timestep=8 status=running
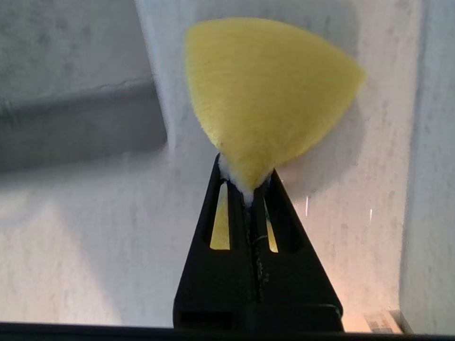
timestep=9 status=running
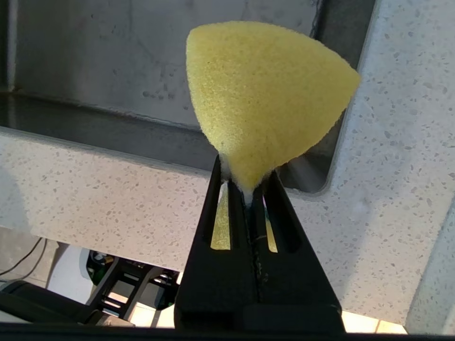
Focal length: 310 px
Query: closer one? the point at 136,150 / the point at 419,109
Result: the point at 419,109
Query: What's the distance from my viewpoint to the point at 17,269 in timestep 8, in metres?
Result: about 0.148 metres
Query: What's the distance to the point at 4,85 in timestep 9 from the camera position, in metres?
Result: about 0.484 metres
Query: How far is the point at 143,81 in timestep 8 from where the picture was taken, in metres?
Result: about 0.121 metres
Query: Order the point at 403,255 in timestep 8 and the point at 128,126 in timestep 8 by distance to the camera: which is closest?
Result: the point at 128,126 in timestep 8
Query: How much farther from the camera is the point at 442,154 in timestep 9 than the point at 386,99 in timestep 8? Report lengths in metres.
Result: 0.138 metres
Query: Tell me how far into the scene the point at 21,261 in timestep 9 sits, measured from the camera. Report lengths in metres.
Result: about 1.375 metres
